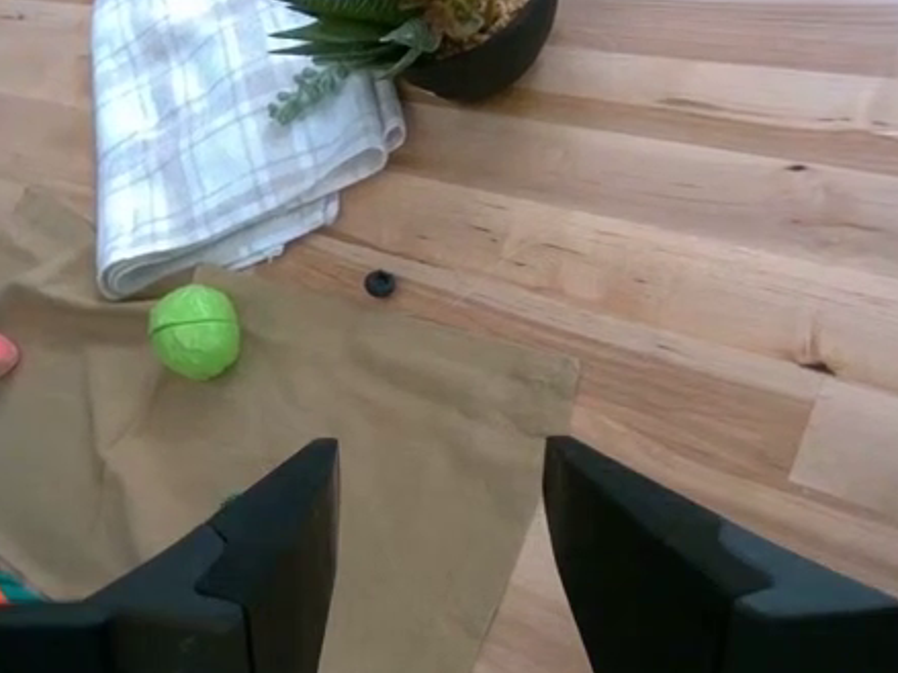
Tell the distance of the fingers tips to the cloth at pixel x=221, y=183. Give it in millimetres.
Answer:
About 325 millimetres.
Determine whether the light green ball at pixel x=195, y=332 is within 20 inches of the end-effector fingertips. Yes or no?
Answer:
Yes.
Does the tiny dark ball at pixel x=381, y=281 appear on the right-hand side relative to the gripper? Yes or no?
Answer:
No.
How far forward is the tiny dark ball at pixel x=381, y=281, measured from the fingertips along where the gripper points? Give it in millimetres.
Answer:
About 248 millimetres.
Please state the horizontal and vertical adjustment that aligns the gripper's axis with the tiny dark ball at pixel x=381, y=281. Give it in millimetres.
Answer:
Left: 13 millimetres / down: 35 millimetres.
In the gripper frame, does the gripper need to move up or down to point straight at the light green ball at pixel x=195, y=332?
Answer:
Down.
